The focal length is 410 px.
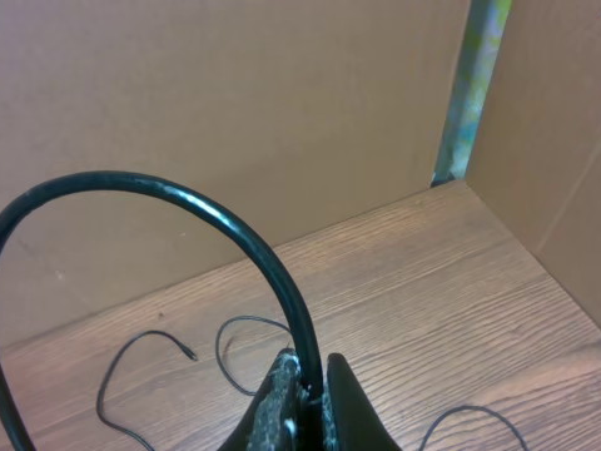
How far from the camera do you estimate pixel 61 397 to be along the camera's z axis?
0.637 meters

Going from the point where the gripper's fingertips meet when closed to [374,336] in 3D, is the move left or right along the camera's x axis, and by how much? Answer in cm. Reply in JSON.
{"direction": "right", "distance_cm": 11.3}

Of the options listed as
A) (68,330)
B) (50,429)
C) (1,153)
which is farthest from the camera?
(68,330)

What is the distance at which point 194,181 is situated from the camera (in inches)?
23.65

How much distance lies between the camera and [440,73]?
24.23 inches

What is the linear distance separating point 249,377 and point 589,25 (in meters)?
0.645

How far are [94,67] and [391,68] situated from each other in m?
0.382

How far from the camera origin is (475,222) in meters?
0.744

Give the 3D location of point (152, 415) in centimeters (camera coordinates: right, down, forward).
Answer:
(-21.5, 27.6, 60.2)

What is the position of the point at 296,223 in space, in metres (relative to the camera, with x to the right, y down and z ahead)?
(-0.006, -0.004, 0.746)

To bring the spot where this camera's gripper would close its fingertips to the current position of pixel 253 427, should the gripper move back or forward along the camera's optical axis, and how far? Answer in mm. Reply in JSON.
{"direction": "back", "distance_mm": 33}

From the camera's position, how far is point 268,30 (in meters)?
0.482

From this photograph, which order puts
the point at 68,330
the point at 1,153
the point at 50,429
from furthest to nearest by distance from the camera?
the point at 68,330, the point at 50,429, the point at 1,153

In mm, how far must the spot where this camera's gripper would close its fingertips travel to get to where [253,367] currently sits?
567

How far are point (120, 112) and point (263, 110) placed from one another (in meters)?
0.177

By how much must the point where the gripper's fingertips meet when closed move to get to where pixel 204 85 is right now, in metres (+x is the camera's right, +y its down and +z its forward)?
(-0.122, -0.207, 0.411)

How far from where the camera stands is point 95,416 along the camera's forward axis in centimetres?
61.2

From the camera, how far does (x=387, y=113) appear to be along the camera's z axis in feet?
2.090

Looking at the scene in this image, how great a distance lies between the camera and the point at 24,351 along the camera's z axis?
0.696 m

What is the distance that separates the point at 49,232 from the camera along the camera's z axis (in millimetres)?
578

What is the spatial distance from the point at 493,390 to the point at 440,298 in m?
0.156

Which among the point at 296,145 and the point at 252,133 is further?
the point at 296,145

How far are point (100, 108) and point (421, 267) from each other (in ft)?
1.758

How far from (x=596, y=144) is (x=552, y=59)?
5.01 inches

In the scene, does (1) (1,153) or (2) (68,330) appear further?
(2) (68,330)

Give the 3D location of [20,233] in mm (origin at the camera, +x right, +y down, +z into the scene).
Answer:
(-376, 11, 564)

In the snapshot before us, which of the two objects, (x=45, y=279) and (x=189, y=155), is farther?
(x=45, y=279)
